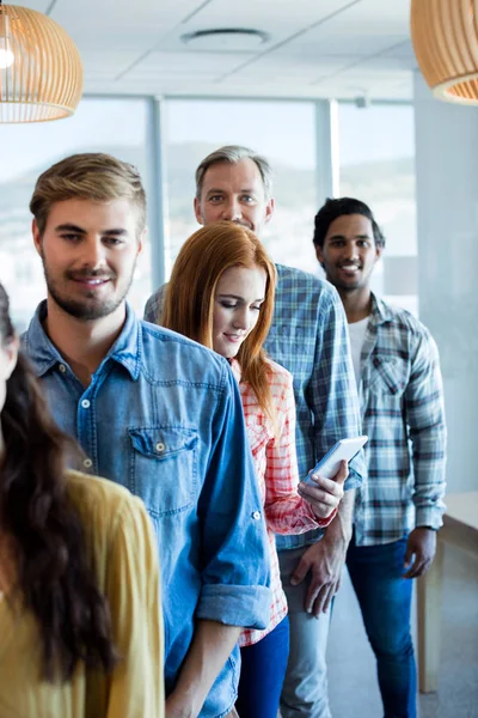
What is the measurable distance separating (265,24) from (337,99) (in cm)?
253

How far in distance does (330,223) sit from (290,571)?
1.36m

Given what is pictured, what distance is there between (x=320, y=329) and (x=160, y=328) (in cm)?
90

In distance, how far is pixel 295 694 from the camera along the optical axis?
2.29 m

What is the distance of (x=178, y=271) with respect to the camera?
2006mm

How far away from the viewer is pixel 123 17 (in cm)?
479

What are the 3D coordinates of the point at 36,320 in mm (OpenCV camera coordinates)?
(-330, -63, 1558)

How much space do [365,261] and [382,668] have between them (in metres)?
1.29

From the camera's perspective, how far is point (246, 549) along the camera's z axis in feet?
4.98

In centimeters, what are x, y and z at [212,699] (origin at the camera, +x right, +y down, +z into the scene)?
(-4, 54, 153)

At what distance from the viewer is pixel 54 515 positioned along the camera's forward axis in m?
1.11

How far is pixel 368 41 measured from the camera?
548 centimetres

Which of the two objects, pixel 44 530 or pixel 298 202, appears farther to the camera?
pixel 298 202

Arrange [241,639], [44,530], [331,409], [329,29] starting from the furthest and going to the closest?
[329,29], [331,409], [241,639], [44,530]

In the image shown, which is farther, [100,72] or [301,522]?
[100,72]

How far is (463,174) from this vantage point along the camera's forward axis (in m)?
5.95

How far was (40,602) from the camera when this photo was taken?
108 cm

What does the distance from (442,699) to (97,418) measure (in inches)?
102

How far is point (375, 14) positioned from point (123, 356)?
3940 mm

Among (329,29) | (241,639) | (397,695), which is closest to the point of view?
(241,639)

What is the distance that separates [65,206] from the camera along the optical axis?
4.68ft

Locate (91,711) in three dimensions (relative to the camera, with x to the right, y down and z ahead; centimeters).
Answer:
(-18, 43, 116)

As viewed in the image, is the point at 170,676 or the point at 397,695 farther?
the point at 397,695
